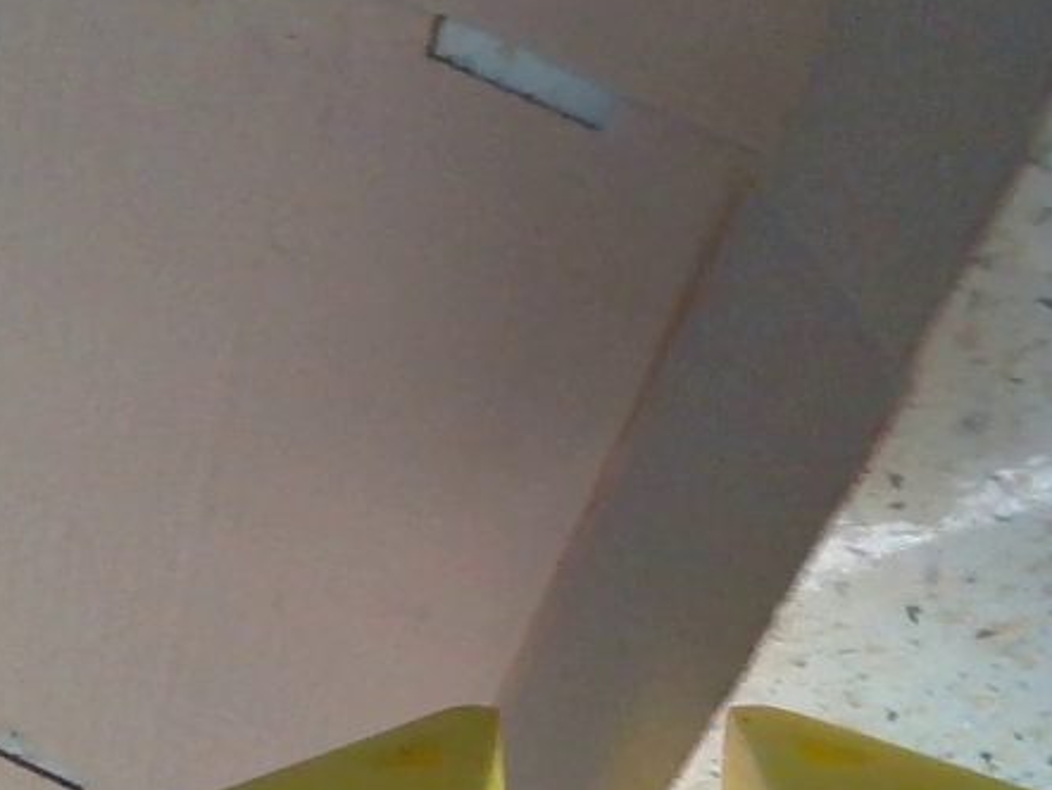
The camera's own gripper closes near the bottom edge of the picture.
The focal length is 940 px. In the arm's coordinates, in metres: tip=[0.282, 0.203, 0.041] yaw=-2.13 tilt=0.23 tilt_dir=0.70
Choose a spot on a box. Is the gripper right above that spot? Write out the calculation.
Box: pixel (327, 396)
Going straight down, the gripper lands at: (662, 584)
Offset right in the picture ~ -0.044 m
Offset up in the picture ~ 0.023 m
Picture right, in the arm's axes = (cos(yaw), sin(yaw)) = (cos(-2.13), sin(-2.13)) = (-0.531, -0.848)
Picture up, in the arm's axes = (-sin(yaw), cos(yaw)) = (0.848, -0.531)
Move = offset right * picture right + offset up * picture up = -0.044 * (-0.531, -0.848) + 0.023 * (0.848, -0.531) = (0.043, 0.025) m
Target = tip + move = (0.282, 0.203) + (0.043, 0.025) = (0.325, 0.228) m
Length of the move = sqrt(0.043**2 + 0.025**2) = 0.050 m
Lined up (within 0.02 m)? 0.050 >= 0.02, so no
